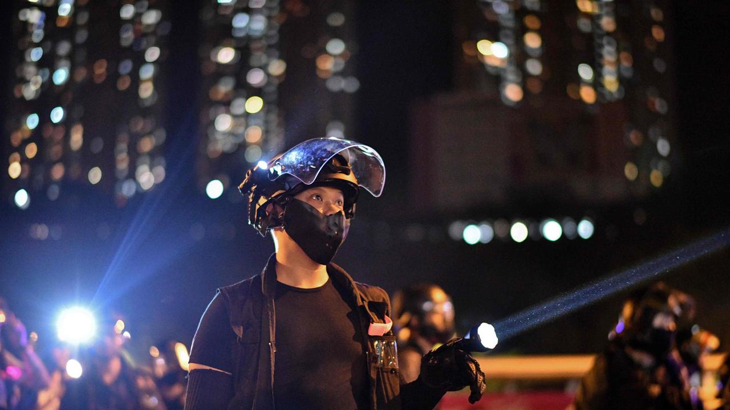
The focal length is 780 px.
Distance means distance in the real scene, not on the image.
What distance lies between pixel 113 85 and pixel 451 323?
3873 cm

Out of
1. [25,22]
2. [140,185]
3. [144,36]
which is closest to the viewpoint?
[25,22]

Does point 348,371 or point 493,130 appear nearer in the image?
point 348,371

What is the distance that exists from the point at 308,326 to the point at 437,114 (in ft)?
112

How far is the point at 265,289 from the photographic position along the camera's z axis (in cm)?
297

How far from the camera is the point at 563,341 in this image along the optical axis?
21.4 metres

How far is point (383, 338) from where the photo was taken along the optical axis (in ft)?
9.89

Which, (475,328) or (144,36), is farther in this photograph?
(144,36)

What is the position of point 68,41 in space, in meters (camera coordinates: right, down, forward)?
(-13.51, -7.47, 35.38)

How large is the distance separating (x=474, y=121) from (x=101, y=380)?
33583 mm

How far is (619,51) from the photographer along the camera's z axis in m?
51.7

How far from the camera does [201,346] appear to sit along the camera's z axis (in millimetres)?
2797

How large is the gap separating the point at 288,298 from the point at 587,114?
127 feet

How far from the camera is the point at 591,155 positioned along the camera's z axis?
3819 centimetres

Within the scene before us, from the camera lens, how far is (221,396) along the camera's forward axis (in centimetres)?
273

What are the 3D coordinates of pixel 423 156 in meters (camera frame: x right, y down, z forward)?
(2.80, -2.31, 37.12)

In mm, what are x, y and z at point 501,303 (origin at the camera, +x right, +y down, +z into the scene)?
(5438, 3916, 30891)

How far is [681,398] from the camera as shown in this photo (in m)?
5.39

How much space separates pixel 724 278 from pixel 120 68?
33387 millimetres

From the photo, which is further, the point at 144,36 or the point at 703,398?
the point at 144,36

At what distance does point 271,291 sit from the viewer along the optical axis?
2984mm

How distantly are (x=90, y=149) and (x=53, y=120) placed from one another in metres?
4.81

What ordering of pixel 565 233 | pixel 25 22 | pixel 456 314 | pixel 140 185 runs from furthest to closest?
pixel 140 185 > pixel 565 233 > pixel 456 314 > pixel 25 22
